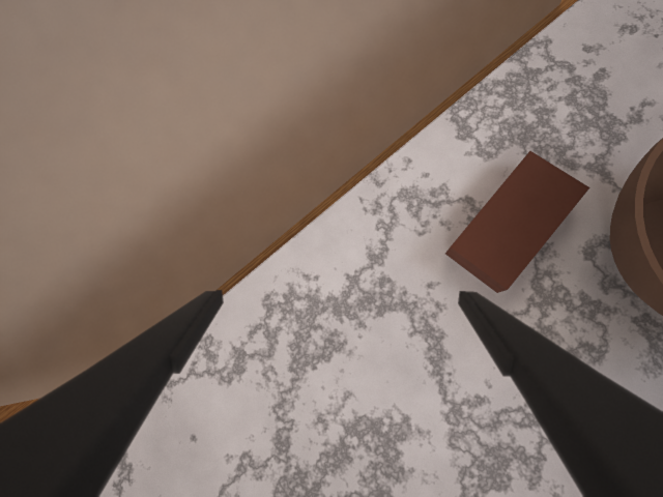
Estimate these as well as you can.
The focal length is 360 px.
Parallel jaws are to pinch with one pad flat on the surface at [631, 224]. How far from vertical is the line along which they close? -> 87°
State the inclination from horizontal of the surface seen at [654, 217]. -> 0°
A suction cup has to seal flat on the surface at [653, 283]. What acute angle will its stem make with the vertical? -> 84°
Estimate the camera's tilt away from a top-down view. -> 15°
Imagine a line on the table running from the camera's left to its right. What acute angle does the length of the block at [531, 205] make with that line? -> 49°
